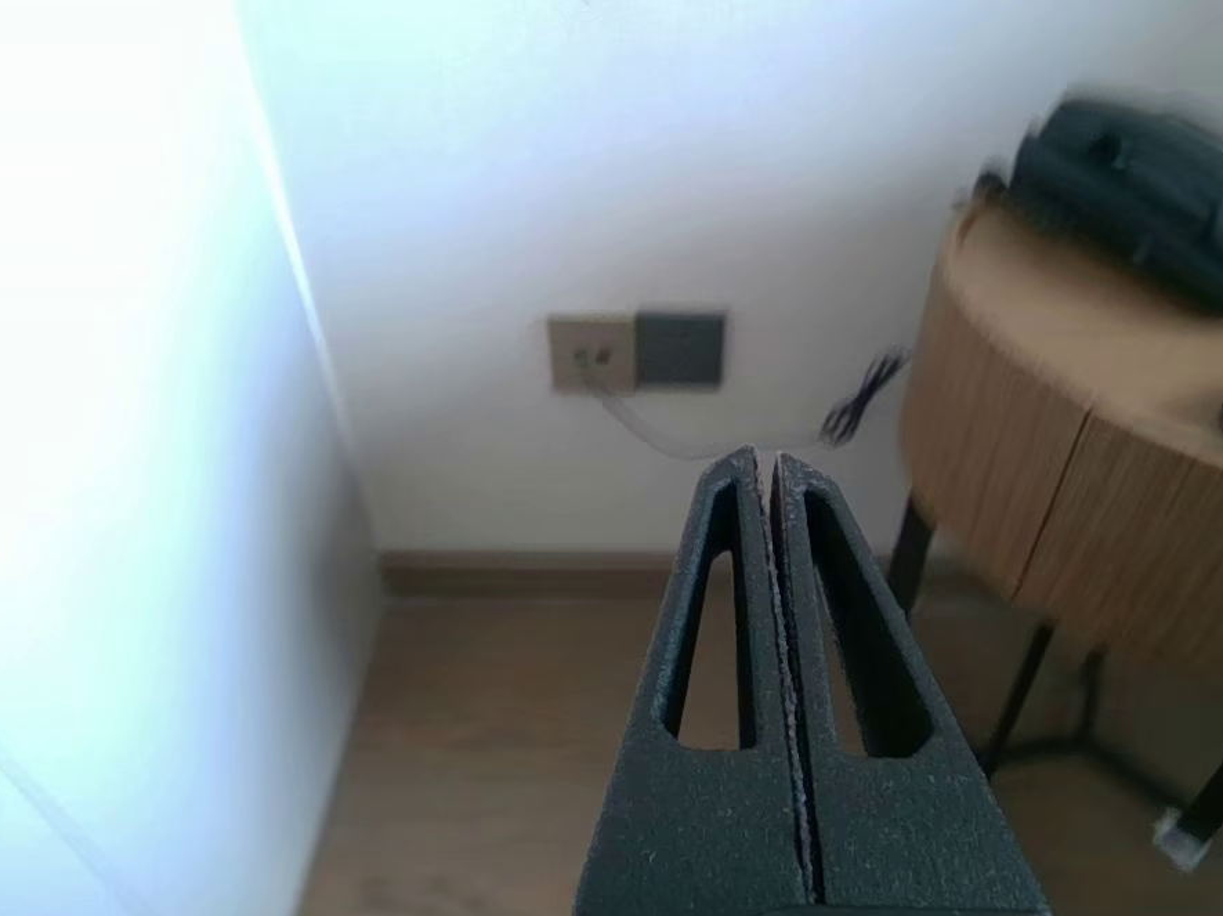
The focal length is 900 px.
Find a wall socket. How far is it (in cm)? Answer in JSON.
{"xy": [589, 336], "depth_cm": 91.4}
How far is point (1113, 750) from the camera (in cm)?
94.2
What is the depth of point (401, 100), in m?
0.757
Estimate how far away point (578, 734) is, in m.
1.012
